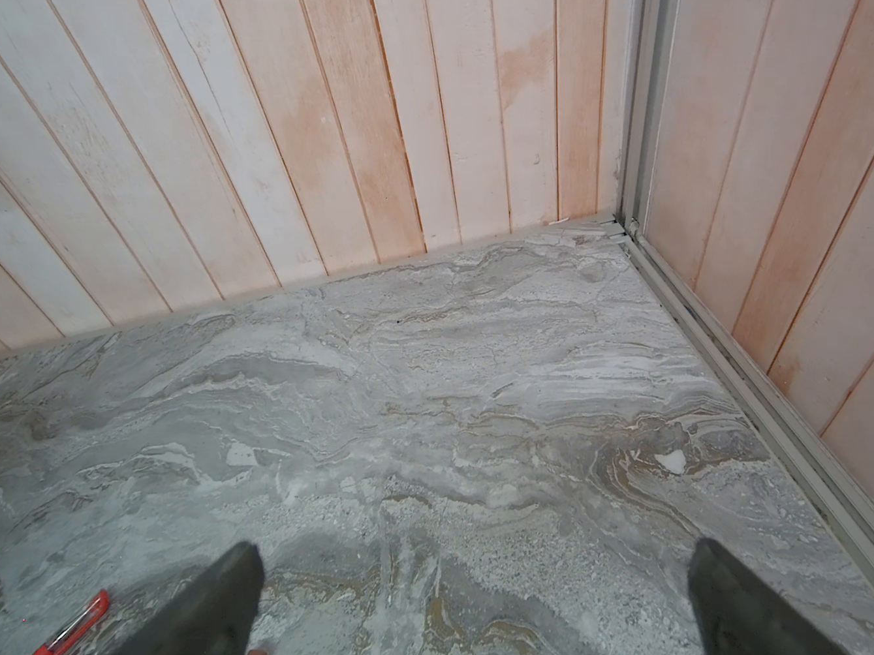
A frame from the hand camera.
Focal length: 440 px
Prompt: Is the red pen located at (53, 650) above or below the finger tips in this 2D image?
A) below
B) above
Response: A

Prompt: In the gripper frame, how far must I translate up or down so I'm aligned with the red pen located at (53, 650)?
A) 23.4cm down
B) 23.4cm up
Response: A

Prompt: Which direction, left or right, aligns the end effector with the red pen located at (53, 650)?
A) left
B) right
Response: A

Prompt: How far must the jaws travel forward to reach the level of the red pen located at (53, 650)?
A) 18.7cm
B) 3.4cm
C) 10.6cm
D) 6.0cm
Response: C

